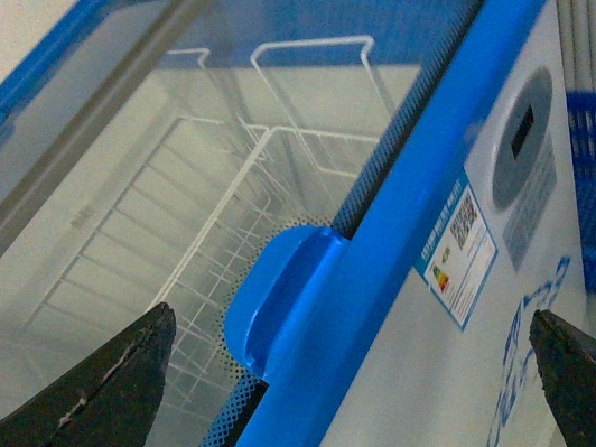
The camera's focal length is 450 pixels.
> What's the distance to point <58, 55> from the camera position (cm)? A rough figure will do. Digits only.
57
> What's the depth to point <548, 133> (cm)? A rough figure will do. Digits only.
33
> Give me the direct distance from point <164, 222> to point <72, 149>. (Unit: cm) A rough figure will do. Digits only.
35
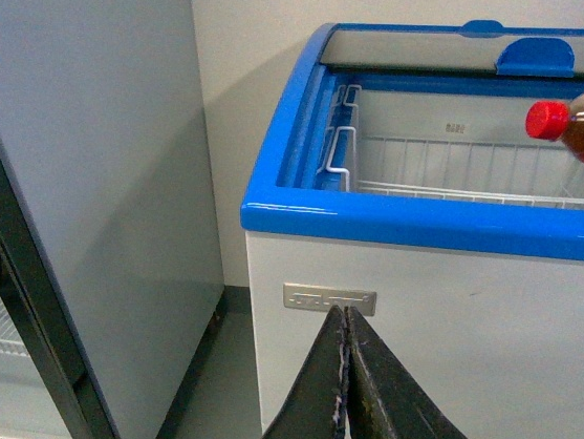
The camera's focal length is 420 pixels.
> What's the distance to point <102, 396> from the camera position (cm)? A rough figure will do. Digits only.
64
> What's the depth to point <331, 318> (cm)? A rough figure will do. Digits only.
9
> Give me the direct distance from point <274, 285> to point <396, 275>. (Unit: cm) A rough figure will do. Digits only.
9
